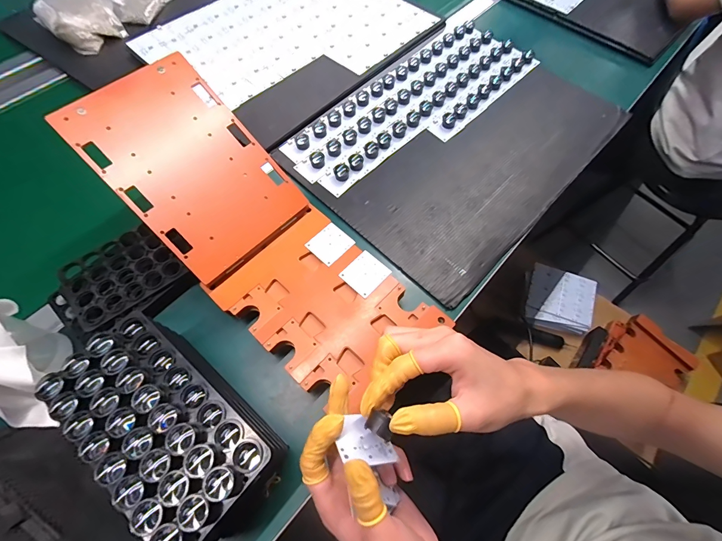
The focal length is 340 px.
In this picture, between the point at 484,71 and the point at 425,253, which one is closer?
the point at 425,253

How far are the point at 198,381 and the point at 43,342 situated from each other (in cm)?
21.9

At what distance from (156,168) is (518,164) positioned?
1.603 feet

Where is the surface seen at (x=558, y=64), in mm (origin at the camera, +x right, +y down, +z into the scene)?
(406, -422, 695)

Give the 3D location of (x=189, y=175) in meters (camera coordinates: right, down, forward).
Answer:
(-0.197, -0.109, 0.393)

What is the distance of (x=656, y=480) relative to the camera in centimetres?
61.8

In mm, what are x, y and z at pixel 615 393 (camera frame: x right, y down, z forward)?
(250, 121, 329)

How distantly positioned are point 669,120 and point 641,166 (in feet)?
0.406

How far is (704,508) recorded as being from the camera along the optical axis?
57.5 cm

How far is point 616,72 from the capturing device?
64.6 cm

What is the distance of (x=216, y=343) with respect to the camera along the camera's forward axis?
1.328ft

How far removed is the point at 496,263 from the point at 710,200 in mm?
825

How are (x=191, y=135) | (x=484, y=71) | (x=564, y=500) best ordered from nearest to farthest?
(x=191, y=135)
(x=564, y=500)
(x=484, y=71)

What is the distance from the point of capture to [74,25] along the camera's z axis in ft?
2.011

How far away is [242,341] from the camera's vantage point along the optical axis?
1.344 ft

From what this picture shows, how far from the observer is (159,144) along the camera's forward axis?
38.6 centimetres

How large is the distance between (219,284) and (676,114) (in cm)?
103.1

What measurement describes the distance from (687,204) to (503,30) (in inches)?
25.23

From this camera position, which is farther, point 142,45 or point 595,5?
point 595,5

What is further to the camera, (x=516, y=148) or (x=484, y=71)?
(x=484, y=71)

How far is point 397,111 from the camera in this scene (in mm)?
562

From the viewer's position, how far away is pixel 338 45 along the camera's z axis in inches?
24.70

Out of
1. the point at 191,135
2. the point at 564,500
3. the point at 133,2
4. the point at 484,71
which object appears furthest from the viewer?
the point at 133,2
